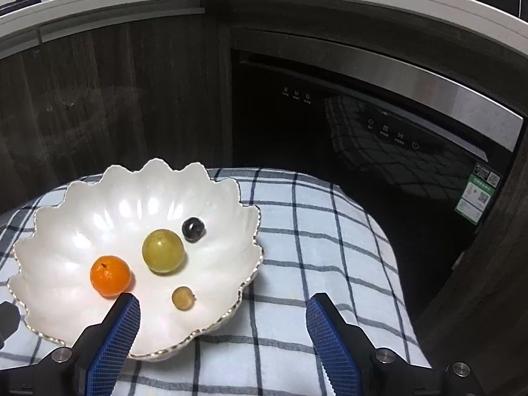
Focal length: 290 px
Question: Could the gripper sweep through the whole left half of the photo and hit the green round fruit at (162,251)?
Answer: Yes

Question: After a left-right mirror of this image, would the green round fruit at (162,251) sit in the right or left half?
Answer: Right

